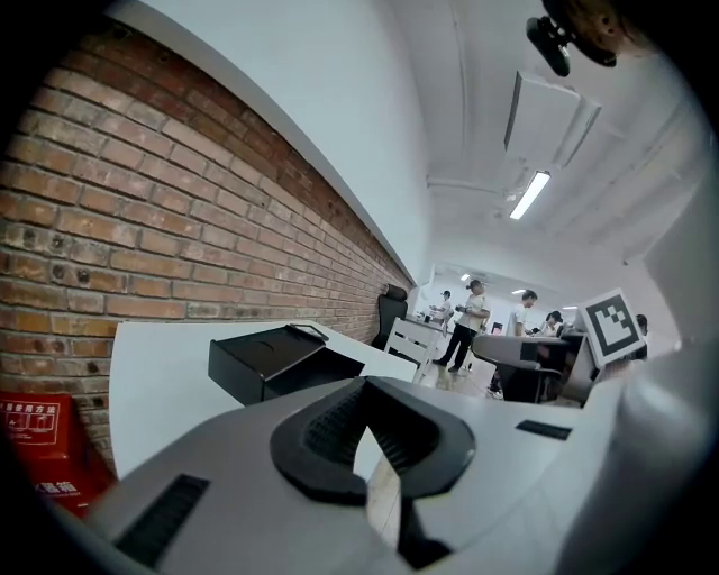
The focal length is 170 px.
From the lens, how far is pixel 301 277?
0.781 metres

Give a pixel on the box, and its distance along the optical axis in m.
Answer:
(264, 363), 0.259 m

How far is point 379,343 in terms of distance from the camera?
1728mm

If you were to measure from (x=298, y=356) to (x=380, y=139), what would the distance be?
1144 mm

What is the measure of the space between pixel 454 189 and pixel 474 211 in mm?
1050

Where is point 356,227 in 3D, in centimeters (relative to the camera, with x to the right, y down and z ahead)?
(-2.6, -41.9, 109.7)

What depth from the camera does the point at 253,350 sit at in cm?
28.2

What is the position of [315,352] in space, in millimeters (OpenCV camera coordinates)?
(-108, 148, 382)

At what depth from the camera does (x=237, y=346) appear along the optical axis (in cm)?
27.1

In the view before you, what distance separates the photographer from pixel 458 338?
2.875 m

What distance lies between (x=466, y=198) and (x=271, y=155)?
311.8 cm

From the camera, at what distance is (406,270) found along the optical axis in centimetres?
221.9

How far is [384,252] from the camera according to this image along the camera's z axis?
1665mm

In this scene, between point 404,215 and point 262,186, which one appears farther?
point 404,215

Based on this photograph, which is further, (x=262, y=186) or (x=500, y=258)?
(x=500, y=258)

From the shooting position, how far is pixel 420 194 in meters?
1.929

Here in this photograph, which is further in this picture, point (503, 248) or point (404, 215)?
point (503, 248)

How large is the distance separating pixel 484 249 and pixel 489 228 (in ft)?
1.543
